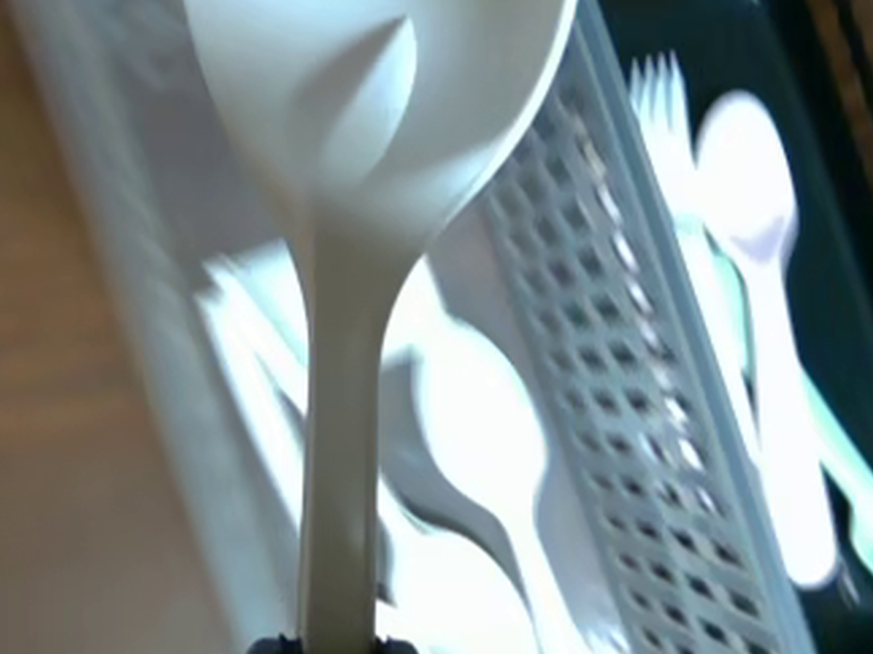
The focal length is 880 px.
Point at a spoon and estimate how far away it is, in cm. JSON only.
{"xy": [739, 149], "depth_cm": 28.8}
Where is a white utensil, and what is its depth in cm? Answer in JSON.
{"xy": [468, 393], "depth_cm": 29.1}
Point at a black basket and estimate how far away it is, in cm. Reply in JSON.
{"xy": [852, 1], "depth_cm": 26.9}
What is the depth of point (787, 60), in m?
0.293
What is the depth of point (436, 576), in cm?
29.0
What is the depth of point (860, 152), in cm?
28.6
